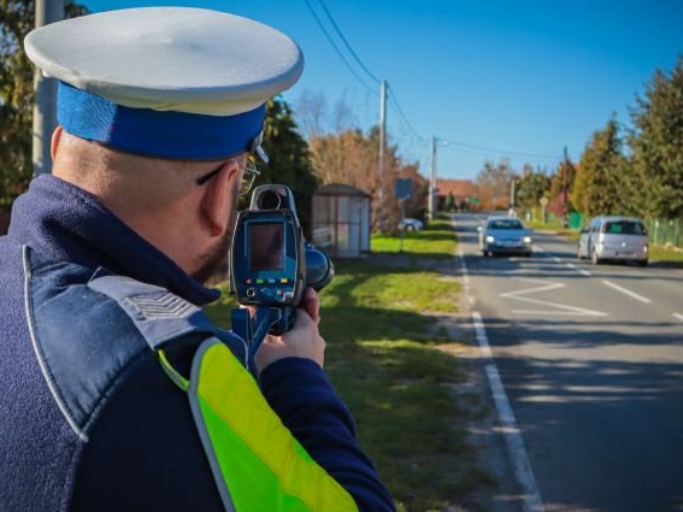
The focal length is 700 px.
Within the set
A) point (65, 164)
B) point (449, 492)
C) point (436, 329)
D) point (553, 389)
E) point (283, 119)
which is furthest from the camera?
point (283, 119)

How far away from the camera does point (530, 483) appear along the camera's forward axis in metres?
4.79

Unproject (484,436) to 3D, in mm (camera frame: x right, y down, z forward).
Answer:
(1162, 1470, 5717)

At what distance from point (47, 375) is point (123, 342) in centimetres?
11

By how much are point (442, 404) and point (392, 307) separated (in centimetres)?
645

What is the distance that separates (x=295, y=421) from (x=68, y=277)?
1.44ft

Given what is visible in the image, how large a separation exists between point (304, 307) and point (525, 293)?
48.2 feet

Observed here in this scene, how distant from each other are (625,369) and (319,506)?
8.07m

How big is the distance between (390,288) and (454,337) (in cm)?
582

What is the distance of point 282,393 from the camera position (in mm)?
1217

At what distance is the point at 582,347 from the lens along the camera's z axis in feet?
31.2

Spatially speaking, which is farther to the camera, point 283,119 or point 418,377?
point 283,119

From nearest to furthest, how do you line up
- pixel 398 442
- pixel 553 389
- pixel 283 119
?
pixel 398 442 → pixel 553 389 → pixel 283 119

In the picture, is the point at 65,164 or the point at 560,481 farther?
the point at 560,481

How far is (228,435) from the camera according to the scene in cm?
88

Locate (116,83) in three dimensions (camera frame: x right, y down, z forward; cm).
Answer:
(-34, -26, 104)

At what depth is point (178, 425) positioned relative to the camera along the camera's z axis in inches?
33.6

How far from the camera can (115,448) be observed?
0.83 meters

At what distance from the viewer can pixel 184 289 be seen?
3.90 feet

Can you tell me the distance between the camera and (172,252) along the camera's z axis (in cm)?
118

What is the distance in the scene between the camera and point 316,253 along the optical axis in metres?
1.56

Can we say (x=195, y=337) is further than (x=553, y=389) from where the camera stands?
No

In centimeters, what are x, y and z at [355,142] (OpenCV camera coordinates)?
(65, -526, 3271)
